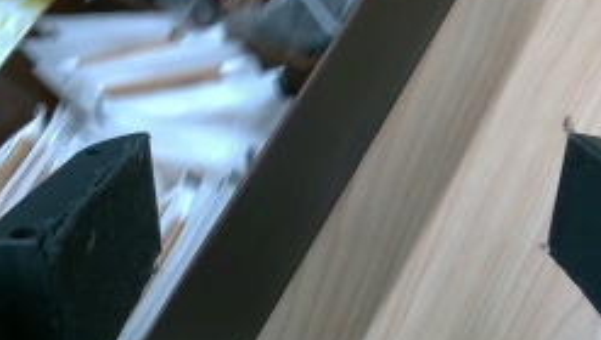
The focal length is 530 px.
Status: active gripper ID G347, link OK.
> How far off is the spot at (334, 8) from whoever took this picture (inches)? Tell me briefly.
Close to 6.2 inches.
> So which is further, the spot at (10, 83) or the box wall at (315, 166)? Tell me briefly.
The spot at (10, 83), I'd say.
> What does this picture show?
Two dark gripper fingers are seen above a dark-edged container of blurry white and brown items, with a light wood-grain surface beside it.
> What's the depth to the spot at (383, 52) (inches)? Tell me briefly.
Its depth is about 6.9 inches.
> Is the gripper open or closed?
The gripper is open.
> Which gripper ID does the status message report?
The gripper ID is G347.
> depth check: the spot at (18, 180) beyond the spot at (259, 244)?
yes
